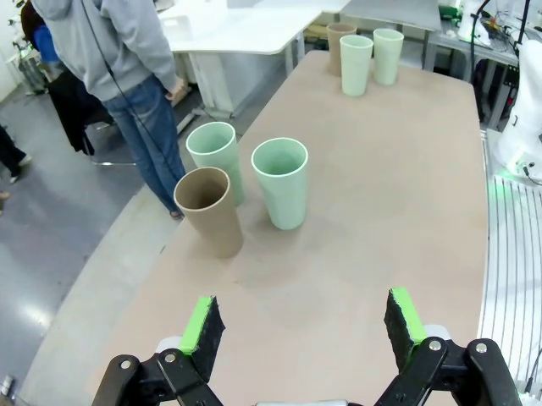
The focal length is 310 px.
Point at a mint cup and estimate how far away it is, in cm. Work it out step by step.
Location: (279, 160)
Edge pixels: (259, 183), (306, 183)
Span in pixels = 306 - 259 = 47 px
Physical span ≈ 7.5 cm
Depth = focal length × physical span / span in pixels = 310 × 7.5 / 47 = 49.5 cm
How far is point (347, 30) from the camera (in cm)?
80.9
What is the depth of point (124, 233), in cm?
180.1
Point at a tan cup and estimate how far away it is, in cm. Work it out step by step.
Location: (204, 196)
Edge pixels: (193, 226), (234, 198)
Span in pixels = √((234 - 193)² + (226 - 198)²) = 50 px
Physical span ≈ 7.7 cm
Depth = focal length × physical span / span in pixels = 310 × 7.7 / 50 = 47.7 cm
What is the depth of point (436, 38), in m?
1.500
